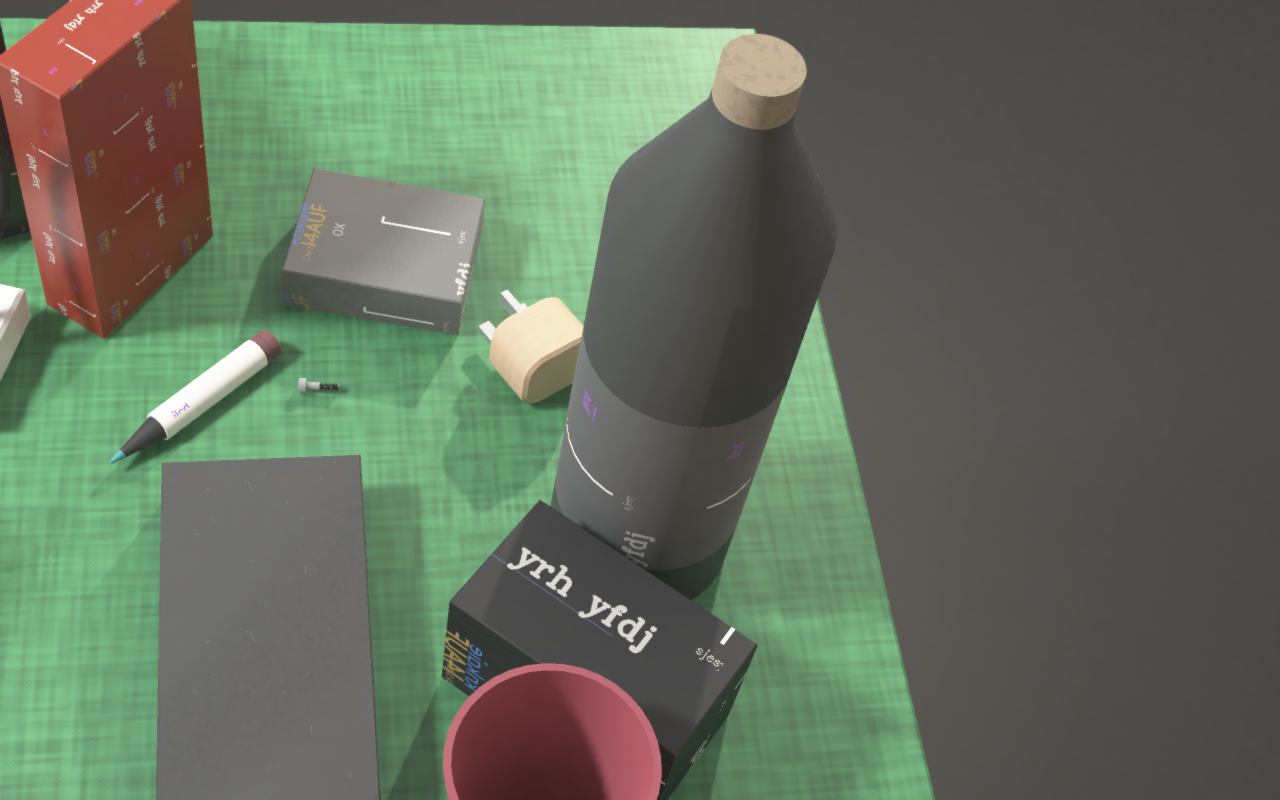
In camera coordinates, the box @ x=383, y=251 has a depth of 88.9 centimeters.
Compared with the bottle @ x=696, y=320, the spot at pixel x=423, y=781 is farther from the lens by 11.8 centimeters.
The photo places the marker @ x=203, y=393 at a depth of 84.2 centimeters.
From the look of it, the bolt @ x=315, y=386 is 86.4 centimeters from the camera.
